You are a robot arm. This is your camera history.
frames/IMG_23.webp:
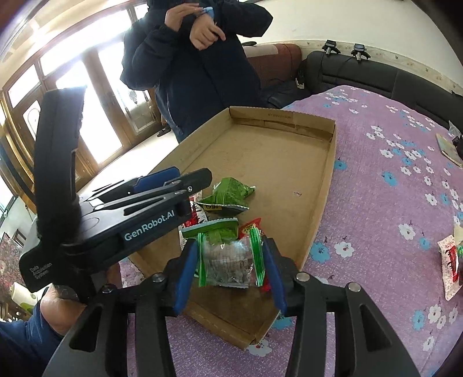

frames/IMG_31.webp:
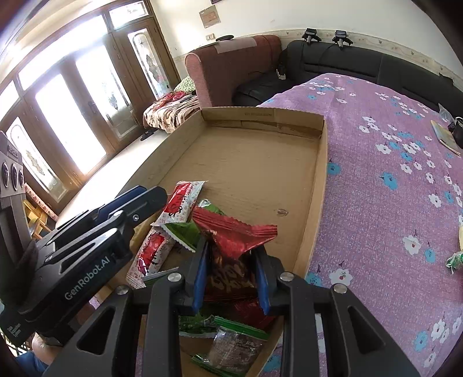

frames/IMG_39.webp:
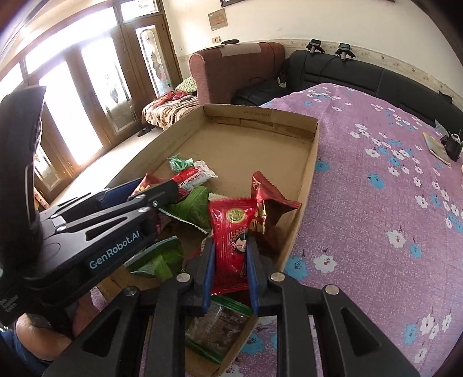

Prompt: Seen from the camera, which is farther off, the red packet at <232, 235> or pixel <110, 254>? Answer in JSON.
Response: {"result": "red packet at <232, 235>"}

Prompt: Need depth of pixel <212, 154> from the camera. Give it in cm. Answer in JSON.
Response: {"result_cm": 24.3}

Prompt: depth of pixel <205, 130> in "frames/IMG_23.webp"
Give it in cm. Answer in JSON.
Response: {"result_cm": 28.5}

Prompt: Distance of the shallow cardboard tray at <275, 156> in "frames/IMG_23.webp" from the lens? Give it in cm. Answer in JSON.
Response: {"result_cm": 24.7}

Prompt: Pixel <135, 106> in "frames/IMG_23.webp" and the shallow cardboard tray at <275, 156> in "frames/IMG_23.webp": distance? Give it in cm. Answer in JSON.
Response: {"result_cm": 293.3}

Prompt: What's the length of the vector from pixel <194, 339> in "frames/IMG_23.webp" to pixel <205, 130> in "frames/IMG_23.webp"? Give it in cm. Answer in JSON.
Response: {"result_cm": 28.9}

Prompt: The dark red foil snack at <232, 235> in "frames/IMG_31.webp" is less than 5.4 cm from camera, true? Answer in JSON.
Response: {"result": false}

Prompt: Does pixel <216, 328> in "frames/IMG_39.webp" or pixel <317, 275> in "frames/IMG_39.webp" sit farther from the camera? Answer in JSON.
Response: {"result": "pixel <317, 275> in \"frames/IMG_39.webp\""}

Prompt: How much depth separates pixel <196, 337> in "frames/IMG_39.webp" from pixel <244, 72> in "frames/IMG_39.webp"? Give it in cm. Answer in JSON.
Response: {"result_cm": 105.8}

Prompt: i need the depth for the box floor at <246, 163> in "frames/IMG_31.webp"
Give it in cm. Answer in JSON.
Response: {"result_cm": 21.9}

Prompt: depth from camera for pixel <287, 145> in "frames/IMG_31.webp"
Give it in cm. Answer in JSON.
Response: {"result_cm": 22.5}

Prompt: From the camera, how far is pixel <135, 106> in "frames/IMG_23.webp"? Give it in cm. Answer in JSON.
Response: {"result_cm": 229.0}

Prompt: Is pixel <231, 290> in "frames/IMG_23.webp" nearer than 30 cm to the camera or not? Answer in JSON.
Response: {"result": true}

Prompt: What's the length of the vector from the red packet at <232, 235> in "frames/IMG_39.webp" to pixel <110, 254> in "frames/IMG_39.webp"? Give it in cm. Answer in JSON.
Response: {"result_cm": 7.5}

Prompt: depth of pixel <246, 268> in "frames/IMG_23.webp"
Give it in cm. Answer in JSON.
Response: {"result_cm": 10.5}

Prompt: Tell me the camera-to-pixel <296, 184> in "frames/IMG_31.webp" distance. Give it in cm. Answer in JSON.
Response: {"result_cm": 18.4}

